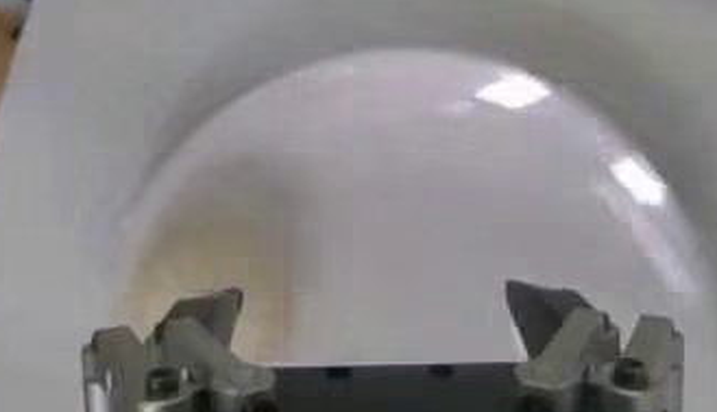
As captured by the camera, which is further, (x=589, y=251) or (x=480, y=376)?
(x=589, y=251)

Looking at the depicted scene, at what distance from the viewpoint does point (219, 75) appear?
1.276 ft

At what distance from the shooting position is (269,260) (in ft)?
1.266

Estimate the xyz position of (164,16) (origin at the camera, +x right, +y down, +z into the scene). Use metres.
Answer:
(-0.107, -0.104, 0.388)

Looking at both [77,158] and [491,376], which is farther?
[77,158]

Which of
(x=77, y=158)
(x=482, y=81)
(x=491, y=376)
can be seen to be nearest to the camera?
(x=491, y=376)

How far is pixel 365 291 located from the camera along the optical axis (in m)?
0.387

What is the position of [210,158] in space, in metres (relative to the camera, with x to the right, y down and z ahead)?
(-0.076, -0.025, 0.369)

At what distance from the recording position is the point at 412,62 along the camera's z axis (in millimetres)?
359

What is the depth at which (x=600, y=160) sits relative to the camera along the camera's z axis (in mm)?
364

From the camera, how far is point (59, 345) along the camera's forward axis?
0.400 m

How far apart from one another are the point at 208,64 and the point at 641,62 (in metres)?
0.235

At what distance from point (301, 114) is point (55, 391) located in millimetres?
204

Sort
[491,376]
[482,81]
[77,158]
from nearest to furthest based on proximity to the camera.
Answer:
[491,376] < [482,81] < [77,158]

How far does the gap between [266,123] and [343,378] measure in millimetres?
216

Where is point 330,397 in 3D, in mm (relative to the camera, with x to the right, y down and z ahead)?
(-6, 43, 166)

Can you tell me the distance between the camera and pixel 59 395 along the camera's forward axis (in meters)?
0.401

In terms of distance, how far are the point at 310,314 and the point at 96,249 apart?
0.123m

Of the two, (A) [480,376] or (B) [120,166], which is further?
(B) [120,166]

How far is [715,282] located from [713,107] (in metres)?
0.093

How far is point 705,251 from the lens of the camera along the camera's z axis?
1.263 ft

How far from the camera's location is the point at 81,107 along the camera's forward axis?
0.392m

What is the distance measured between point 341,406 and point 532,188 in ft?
0.788
